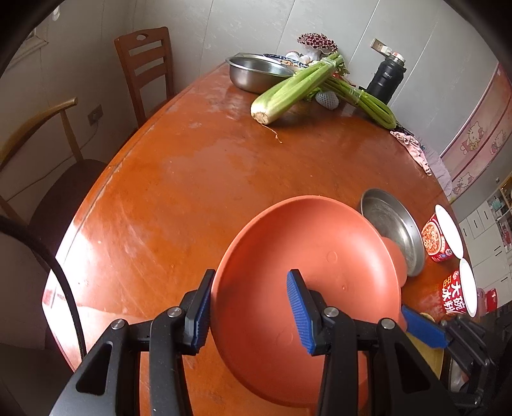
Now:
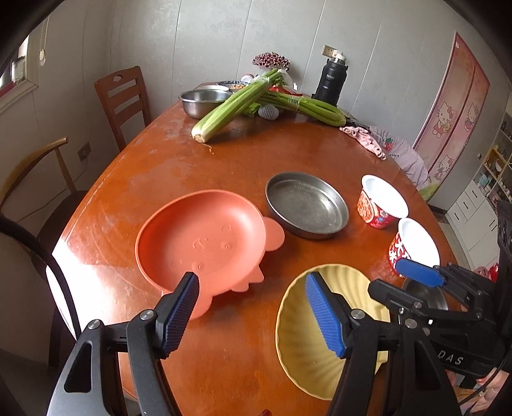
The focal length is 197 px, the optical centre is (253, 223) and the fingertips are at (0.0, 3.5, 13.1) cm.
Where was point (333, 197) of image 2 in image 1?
[409, 225]
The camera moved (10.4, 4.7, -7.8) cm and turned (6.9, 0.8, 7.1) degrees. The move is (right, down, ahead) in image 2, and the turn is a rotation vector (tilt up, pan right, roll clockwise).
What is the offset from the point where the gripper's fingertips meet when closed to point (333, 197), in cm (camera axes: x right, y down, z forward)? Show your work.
Match in image 1: (409, 225)
Lens distortion: too large to triangulate
Depth by eye ≈ 32.4 cm
Right of the camera ≈ 14.0 cm
Down from the camera ≈ -4.6 cm
From the fingertips = (right, down, depth) - fingertips = (14.0, -4.6, 32.4) - (0.0, 3.5, 13.1) = (14.0, -8.1, 19.3) cm
Between the fingers? no
